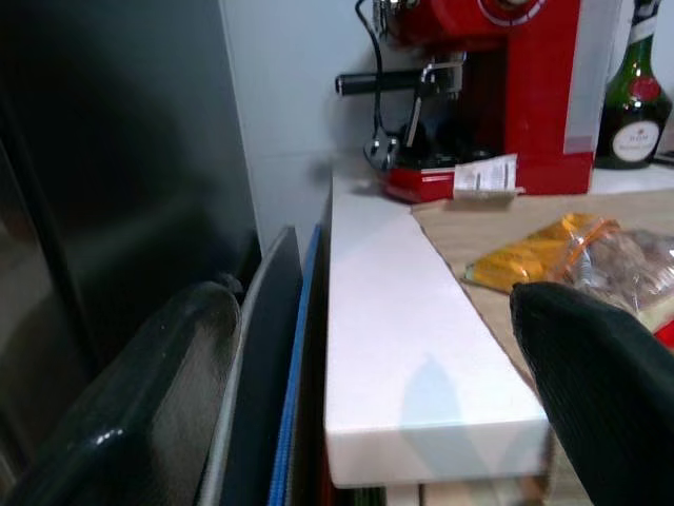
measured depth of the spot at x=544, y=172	49 cm
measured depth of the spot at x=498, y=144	50 cm
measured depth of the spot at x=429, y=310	28 cm
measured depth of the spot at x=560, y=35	44 cm
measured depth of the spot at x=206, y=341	8 cm
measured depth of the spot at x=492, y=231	41 cm
